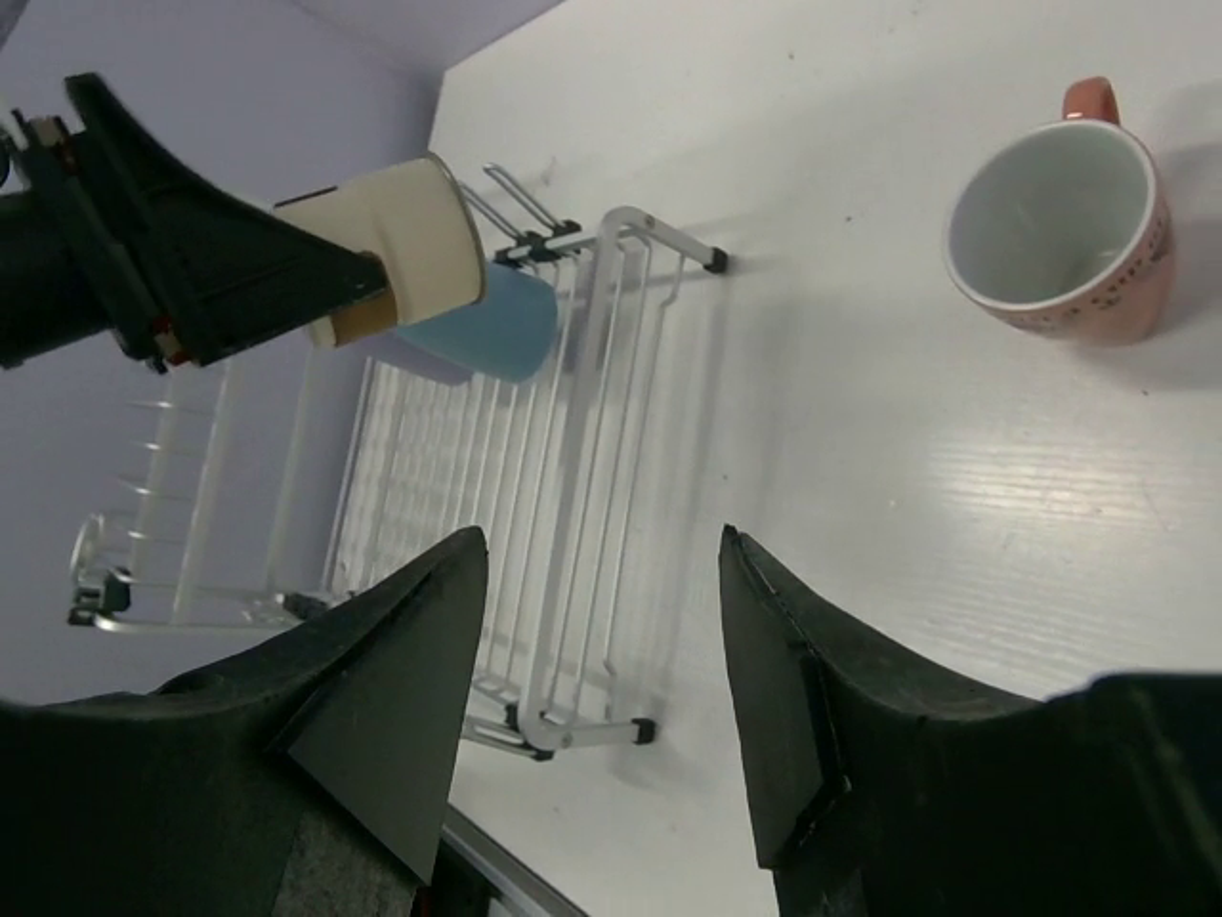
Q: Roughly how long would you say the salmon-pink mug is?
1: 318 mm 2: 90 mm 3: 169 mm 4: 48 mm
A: 2
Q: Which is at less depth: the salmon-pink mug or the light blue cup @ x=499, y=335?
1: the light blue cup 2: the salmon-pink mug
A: 2
